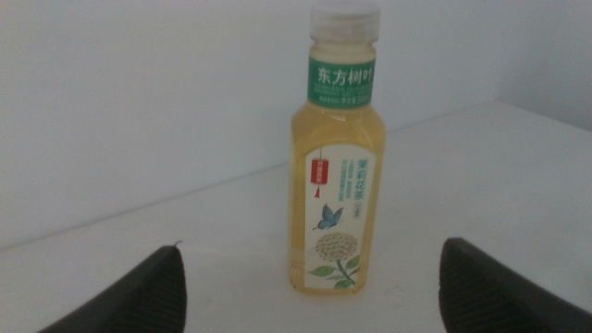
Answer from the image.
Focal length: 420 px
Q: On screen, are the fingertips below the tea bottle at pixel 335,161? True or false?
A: true
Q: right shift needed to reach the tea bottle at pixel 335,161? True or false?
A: true
